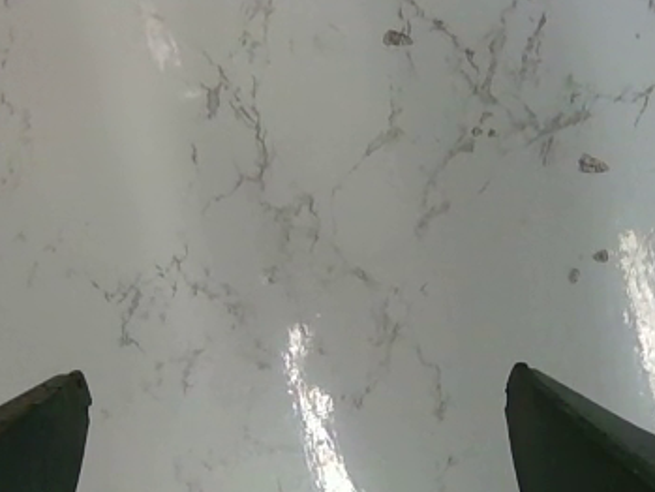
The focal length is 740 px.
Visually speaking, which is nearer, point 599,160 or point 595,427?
point 595,427

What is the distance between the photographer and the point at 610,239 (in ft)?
0.903

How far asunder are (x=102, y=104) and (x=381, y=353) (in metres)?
0.145

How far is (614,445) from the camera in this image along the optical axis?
0.100 m

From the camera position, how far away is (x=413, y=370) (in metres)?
0.280

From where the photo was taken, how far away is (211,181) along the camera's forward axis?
0.932ft

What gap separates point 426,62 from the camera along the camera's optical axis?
27.9 centimetres

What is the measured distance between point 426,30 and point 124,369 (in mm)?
174

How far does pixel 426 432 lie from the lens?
0.917ft

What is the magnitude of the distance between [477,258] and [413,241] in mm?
25

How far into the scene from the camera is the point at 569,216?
27.6cm

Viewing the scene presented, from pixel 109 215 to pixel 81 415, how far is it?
0.155 meters

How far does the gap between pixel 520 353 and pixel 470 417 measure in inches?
1.21

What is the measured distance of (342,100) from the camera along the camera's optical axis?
0.281m

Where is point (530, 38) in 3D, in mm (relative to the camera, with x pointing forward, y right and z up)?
(277, 74, 76)

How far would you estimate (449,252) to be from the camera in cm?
27.9

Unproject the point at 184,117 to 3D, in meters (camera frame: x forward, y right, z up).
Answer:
(0.285, -0.055, 0.049)

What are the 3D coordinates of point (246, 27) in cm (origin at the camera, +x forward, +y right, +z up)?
(28.3, -3.1, 8.2)

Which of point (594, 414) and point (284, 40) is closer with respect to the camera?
point (594, 414)

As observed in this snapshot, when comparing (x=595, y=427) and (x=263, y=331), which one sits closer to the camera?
(x=595, y=427)

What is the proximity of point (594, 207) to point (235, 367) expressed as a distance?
5.81 inches
